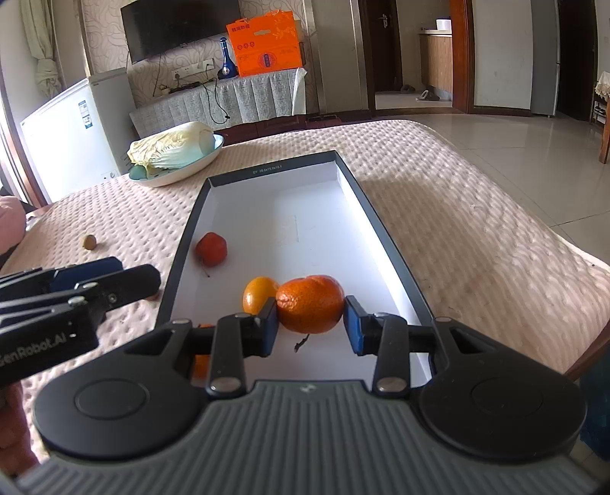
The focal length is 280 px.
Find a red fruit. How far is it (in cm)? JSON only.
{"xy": [210, 249], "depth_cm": 25.4}
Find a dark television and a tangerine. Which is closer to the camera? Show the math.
Dark television: pixel (157, 26), depth ≈ 143.7 cm
Tangerine: pixel (310, 303), depth ≈ 12.7 cm
Compare the depths: 12.7 < 143.7
Closer: tangerine
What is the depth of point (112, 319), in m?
0.226
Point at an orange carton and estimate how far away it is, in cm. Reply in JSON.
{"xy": [265, 42], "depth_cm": 138.1}
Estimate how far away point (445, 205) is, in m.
0.297
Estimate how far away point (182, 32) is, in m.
1.515
